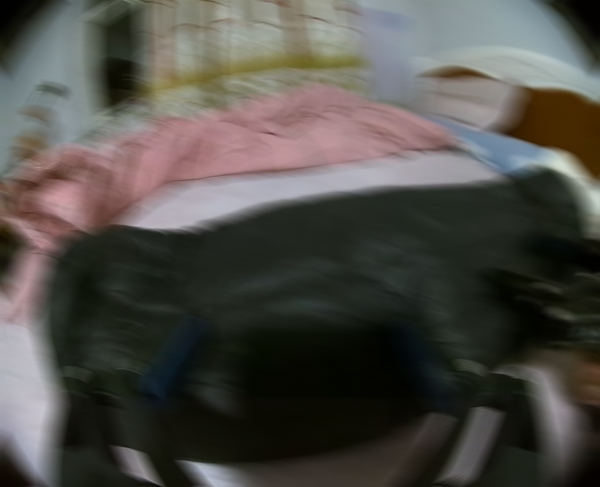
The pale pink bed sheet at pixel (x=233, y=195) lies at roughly 43.5 centimetres from the camera.
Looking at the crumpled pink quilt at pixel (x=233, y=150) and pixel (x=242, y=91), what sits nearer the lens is the crumpled pink quilt at pixel (x=233, y=150).
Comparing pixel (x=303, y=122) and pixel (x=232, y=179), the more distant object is pixel (x=303, y=122).
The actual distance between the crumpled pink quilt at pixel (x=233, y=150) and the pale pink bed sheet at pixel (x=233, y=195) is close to 15.9 centimetres.
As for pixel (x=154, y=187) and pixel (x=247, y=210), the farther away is pixel (x=154, y=187).
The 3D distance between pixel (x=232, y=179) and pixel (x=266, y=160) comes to 8.9 centimetres.
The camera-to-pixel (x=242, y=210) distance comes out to 38.1 centimetres.
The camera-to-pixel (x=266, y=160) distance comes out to 49.2 centimetres.
